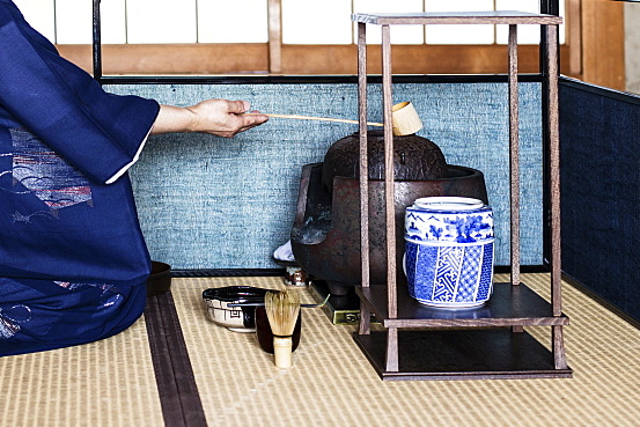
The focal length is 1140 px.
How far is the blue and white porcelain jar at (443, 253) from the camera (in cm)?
241.0
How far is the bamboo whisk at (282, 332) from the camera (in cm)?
242.2
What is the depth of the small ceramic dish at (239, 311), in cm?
270.7
